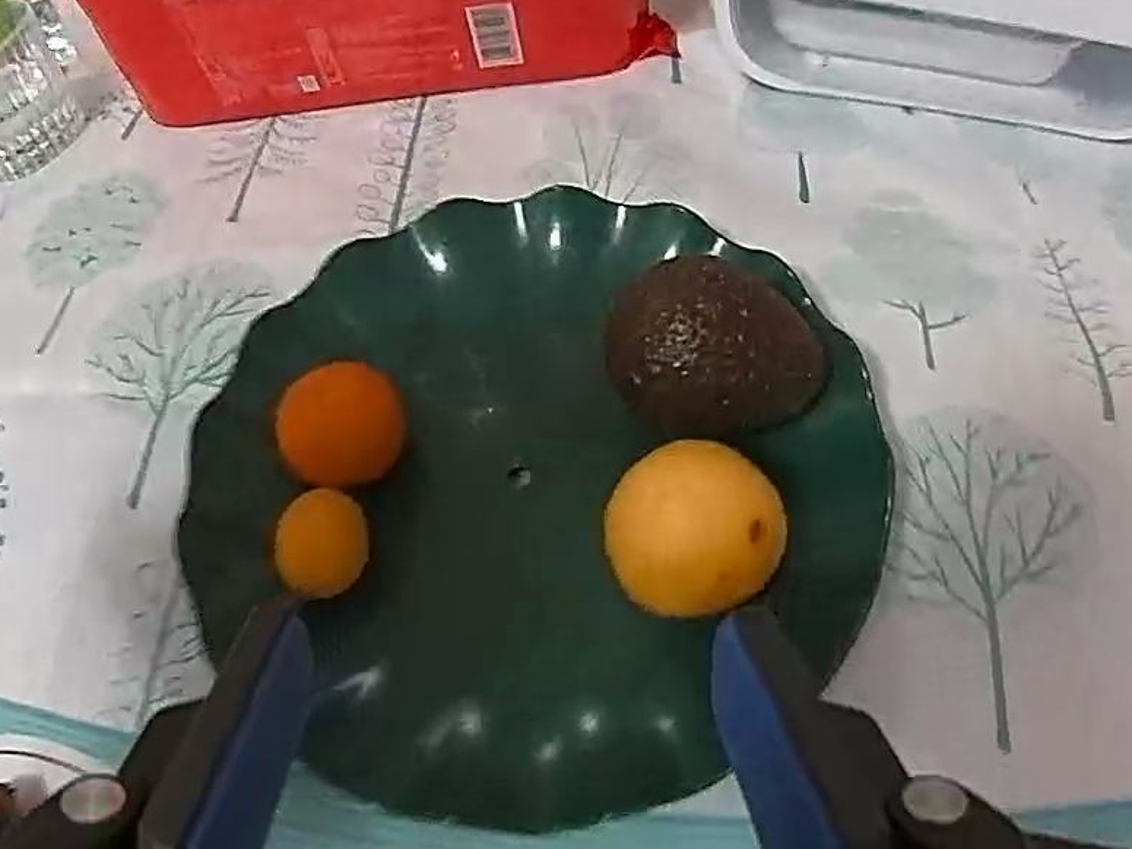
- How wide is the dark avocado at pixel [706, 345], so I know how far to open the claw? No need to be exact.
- Roughly 7 cm
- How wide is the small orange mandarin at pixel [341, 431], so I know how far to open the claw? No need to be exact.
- Roughly 5 cm
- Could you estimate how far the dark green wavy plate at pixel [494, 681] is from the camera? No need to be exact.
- Roughly 27 cm
